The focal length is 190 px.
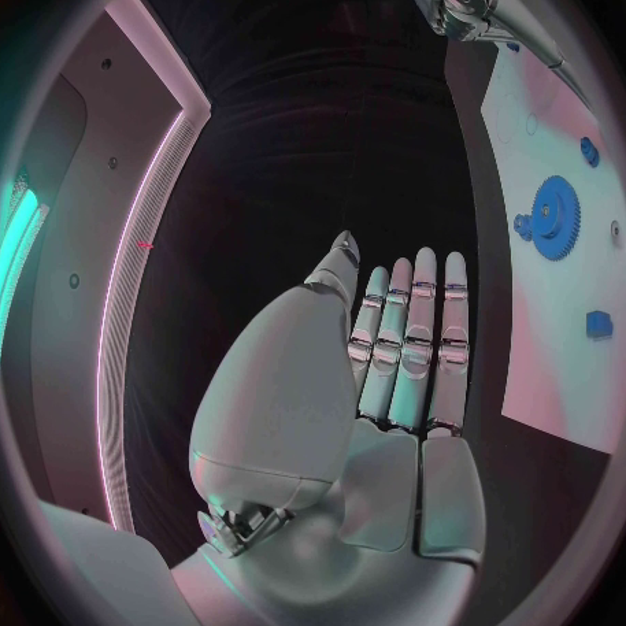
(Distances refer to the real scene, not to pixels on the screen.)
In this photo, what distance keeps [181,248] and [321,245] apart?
2.467 feet

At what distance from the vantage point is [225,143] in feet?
2.72

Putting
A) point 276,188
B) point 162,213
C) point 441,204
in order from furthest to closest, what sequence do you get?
point 162,213, point 276,188, point 441,204

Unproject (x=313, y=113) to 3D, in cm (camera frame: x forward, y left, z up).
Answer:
(67.6, 0.7, 73.9)

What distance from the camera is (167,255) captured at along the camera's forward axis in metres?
0.85

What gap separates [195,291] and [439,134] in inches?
45.74

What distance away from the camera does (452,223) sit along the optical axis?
474 mm

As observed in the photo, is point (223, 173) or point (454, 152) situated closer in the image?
point (454, 152)

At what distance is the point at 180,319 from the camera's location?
2.511ft

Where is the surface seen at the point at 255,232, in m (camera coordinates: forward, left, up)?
(0.679, 0.223, 0.248)

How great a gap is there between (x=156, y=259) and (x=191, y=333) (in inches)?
21.44

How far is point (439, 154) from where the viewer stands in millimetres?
478

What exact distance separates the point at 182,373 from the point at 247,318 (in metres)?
0.43

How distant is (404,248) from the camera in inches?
19.86

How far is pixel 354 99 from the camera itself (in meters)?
0.62

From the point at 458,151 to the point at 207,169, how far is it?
1.23 meters

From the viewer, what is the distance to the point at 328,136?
634mm

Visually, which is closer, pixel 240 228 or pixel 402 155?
pixel 402 155

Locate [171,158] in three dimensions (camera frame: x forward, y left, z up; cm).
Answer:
(87.0, 94.7, 81.2)

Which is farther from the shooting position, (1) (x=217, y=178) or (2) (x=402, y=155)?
(1) (x=217, y=178)

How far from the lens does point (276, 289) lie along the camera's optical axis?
62.8 centimetres

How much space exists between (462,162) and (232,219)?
0.96m

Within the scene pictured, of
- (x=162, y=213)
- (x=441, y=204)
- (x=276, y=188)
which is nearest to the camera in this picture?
(x=441, y=204)
